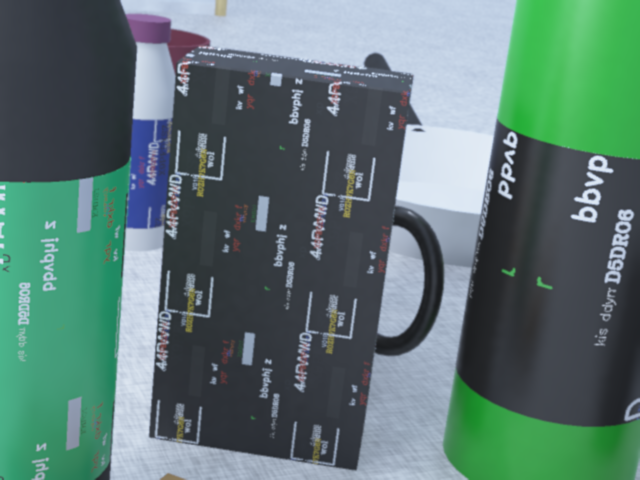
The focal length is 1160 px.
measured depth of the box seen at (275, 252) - 18.7 inches
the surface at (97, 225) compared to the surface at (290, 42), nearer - the surface at (97, 225)
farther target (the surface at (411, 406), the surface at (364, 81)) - the surface at (411, 406)
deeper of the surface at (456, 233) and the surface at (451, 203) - the surface at (451, 203)
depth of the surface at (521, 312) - 18.6 inches
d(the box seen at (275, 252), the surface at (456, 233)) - 11.7 inches
